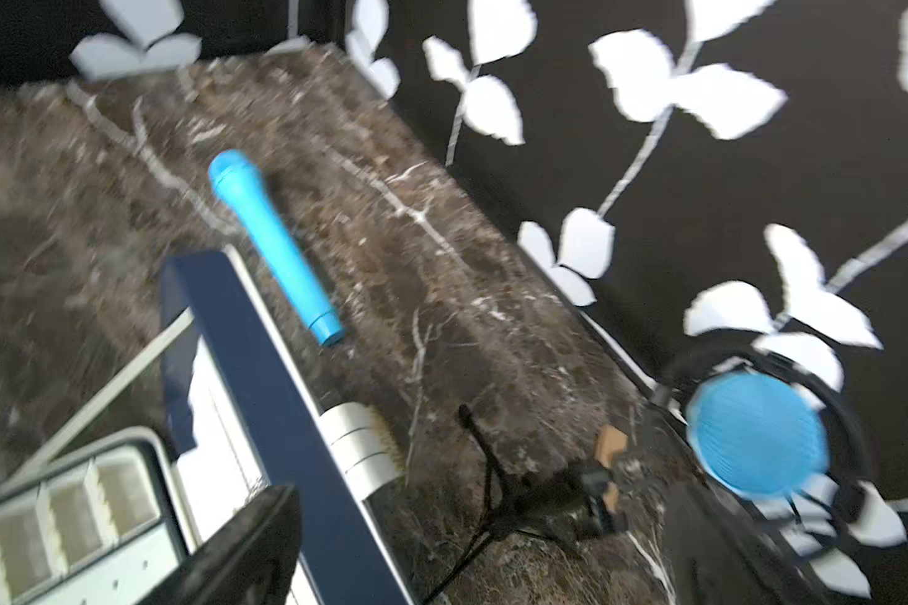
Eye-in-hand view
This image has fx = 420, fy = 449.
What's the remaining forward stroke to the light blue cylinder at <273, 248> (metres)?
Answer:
0.318
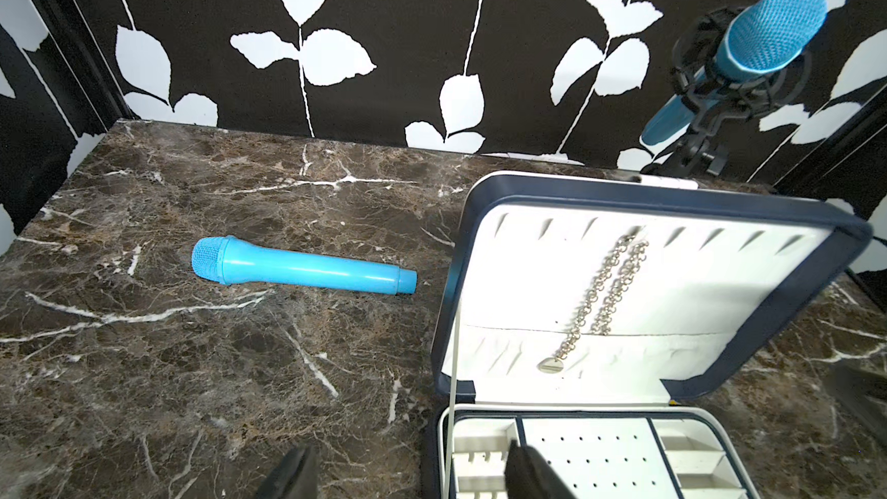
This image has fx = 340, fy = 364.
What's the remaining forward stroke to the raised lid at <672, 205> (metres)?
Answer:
0.119
